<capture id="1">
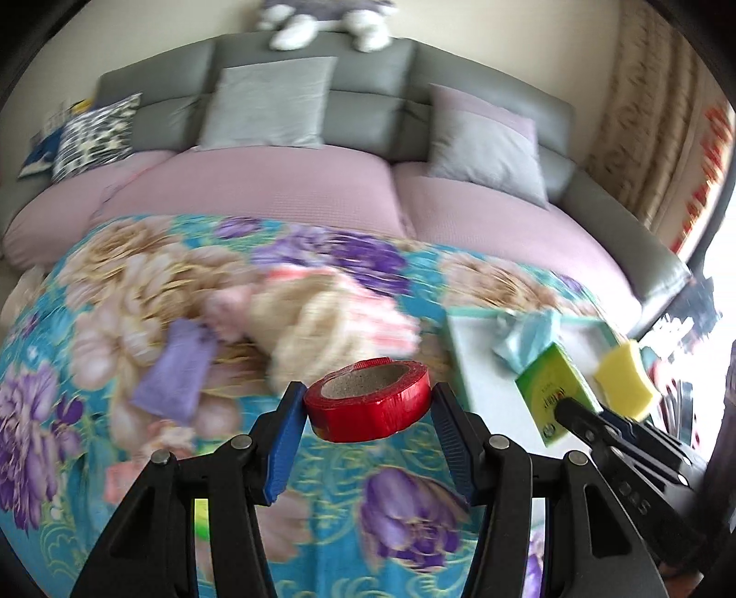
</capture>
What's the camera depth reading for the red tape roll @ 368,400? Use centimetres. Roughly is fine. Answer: 9 centimetres
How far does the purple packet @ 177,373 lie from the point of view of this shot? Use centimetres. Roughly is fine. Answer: 20 centimetres
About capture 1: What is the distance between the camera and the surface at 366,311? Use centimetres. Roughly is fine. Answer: 25 centimetres
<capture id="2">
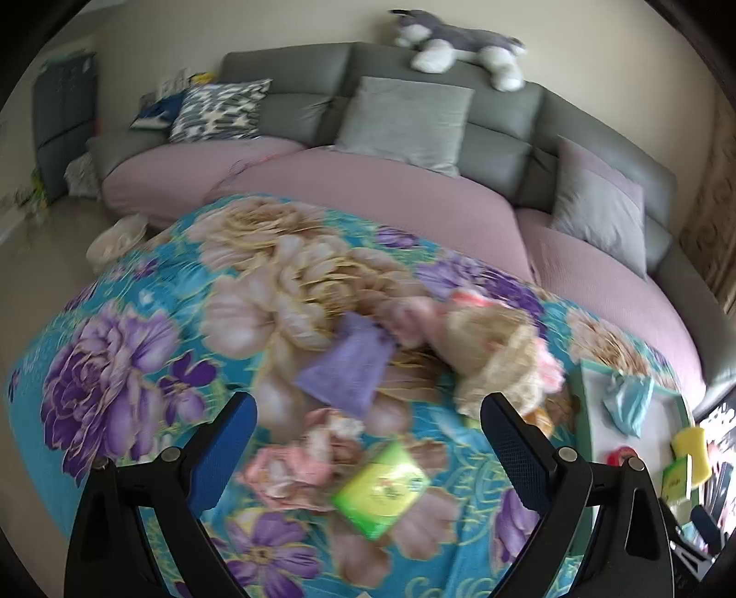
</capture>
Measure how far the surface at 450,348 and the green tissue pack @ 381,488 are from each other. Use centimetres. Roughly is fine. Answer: 13 centimetres
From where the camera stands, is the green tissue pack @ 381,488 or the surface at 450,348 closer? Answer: the green tissue pack @ 381,488
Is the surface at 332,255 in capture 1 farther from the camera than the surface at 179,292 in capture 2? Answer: yes
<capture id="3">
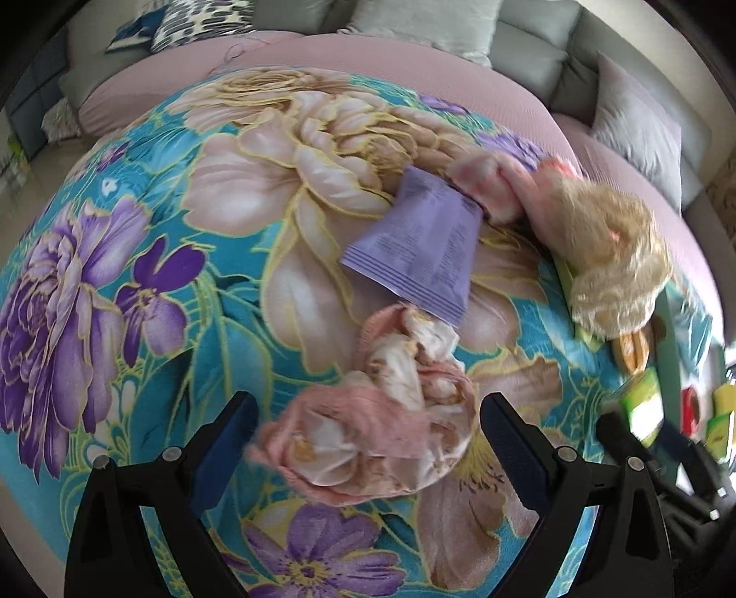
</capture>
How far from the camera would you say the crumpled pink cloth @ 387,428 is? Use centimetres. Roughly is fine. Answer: 8 centimetres
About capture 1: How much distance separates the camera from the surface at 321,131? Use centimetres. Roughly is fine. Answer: 76 centimetres
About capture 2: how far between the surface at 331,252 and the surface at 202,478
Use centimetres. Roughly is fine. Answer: 34 centimetres
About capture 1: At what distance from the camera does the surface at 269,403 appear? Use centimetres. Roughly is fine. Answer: 22 centimetres
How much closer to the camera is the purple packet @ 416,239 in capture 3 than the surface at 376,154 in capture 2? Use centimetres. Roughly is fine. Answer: 60 centimetres
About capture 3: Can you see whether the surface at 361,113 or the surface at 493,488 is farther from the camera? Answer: the surface at 361,113
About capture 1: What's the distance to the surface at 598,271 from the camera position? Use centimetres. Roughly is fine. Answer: 55 centimetres
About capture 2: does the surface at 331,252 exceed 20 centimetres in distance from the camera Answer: yes
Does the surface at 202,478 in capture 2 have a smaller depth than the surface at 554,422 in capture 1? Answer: yes
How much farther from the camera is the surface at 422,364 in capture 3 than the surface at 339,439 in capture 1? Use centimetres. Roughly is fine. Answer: 2 centimetres
